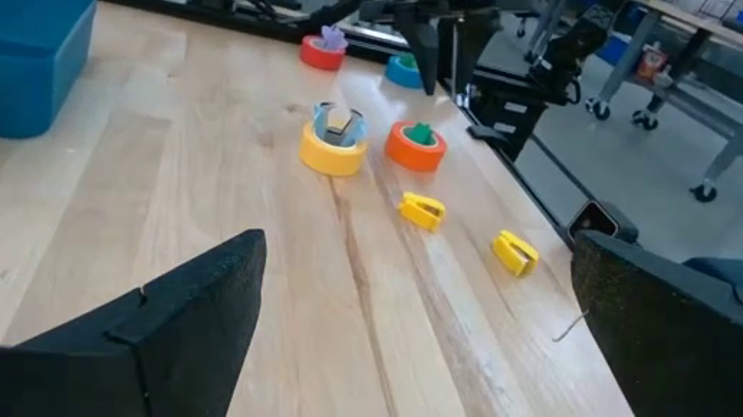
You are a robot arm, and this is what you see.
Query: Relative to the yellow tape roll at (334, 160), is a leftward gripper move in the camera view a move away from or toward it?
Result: toward
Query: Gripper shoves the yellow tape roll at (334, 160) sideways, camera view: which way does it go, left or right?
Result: left
